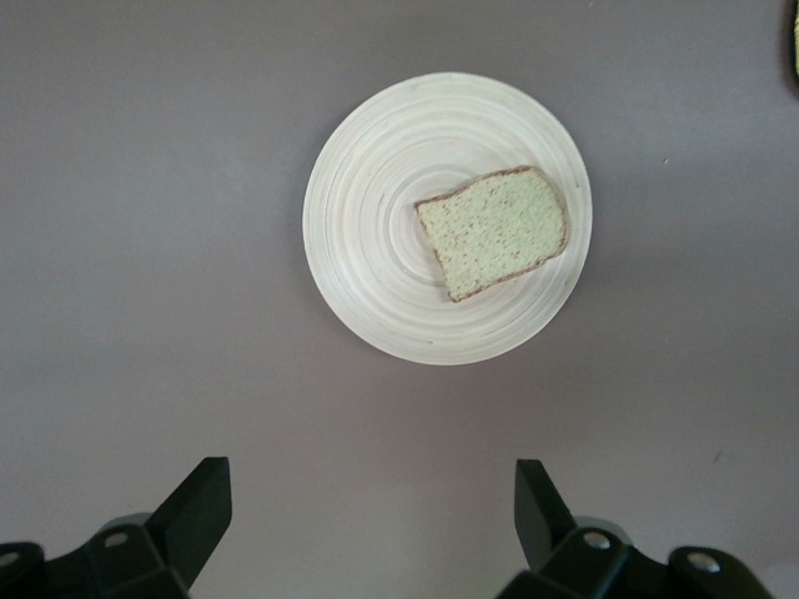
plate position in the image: x=373, y=251
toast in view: Yes.
